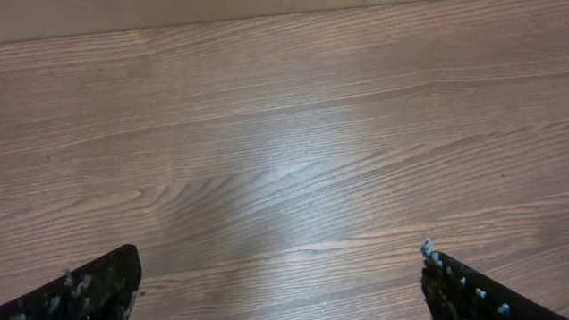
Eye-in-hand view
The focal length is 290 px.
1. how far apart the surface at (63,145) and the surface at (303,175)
Looks like 35.3cm.
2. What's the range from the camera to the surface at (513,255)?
Looks like 44.9cm.
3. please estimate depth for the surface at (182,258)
Around 40.6cm.
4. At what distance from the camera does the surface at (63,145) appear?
41.9cm or so.
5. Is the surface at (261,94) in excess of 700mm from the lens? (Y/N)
N
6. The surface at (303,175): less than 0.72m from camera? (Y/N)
Y
